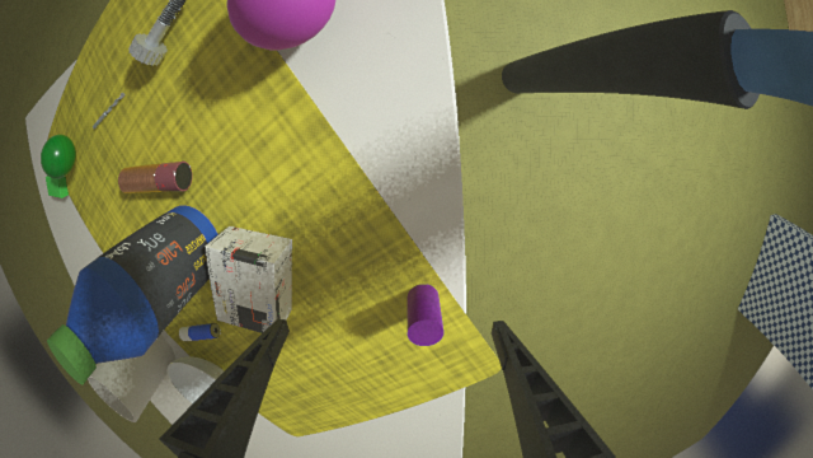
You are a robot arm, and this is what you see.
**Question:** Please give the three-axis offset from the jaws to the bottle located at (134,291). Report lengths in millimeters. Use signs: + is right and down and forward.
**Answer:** [-136, -15, -10]

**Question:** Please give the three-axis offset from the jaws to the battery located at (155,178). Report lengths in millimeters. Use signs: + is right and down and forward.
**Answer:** [-166, -59, 59]

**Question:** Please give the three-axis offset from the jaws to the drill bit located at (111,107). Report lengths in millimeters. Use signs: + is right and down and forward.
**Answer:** [-235, -122, 77]

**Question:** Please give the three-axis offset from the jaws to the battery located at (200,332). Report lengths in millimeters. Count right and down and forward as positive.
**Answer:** [-182, 86, 66]

